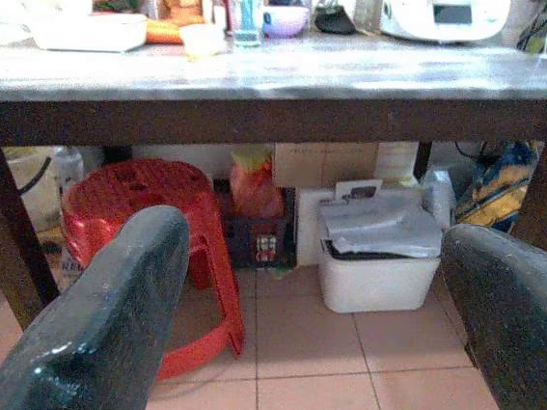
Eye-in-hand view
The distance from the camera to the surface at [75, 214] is 0.733 m.
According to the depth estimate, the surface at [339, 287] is 1.044 m from the camera.
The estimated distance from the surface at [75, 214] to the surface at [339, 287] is 0.648 m.
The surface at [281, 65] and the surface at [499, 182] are 0.692 m apart.
